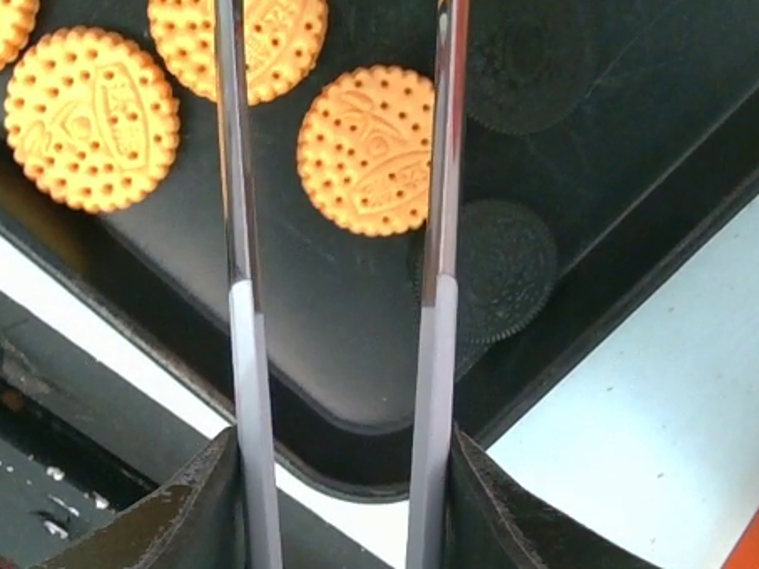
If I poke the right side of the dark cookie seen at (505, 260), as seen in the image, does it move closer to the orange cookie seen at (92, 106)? Yes
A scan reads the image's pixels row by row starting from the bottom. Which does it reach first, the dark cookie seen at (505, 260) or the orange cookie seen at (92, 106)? The dark cookie
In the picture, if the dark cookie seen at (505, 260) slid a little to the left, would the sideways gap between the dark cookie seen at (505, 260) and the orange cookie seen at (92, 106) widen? No
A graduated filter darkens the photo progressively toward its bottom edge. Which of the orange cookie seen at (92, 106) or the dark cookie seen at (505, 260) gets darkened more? The dark cookie
